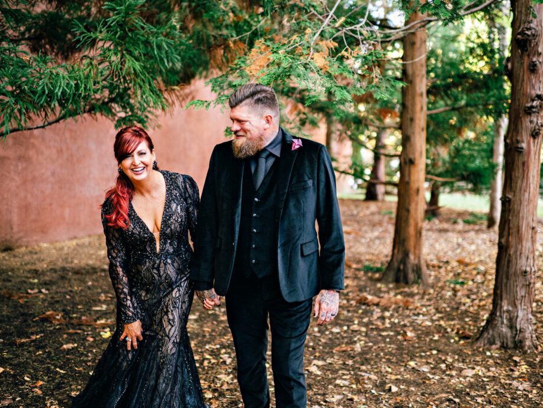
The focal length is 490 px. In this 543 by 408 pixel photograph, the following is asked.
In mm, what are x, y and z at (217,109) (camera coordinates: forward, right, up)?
(11516, -1281, 2225)

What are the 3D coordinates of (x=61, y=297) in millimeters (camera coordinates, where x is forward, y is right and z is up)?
(5409, -2334, -1036)

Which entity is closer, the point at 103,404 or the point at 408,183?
the point at 103,404

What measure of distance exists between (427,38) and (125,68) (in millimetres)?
4231

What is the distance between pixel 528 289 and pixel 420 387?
4.44 feet

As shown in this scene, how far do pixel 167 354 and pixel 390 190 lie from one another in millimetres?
19348

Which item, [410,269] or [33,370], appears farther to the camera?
[410,269]

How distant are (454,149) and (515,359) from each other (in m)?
6.64

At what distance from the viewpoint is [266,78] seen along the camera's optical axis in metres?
3.26

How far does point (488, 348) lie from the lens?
419 cm

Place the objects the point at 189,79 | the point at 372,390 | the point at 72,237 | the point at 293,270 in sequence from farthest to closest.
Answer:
1. the point at 72,237
2. the point at 189,79
3. the point at 372,390
4. the point at 293,270

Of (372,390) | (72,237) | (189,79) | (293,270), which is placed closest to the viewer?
(293,270)

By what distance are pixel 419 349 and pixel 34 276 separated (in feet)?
15.4

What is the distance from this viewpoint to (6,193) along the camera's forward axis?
727cm

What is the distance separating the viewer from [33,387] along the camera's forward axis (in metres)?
3.39

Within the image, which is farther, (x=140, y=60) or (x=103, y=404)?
(x=140, y=60)

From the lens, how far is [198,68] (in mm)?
5732

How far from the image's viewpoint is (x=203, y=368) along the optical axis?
395 cm

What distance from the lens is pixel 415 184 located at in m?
6.10

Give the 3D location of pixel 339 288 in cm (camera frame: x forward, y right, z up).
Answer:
(255, 36, -44)

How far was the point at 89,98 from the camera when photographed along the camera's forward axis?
12.9 feet

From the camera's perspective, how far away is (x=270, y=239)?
8.27 ft

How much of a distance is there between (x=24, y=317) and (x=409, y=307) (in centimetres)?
401
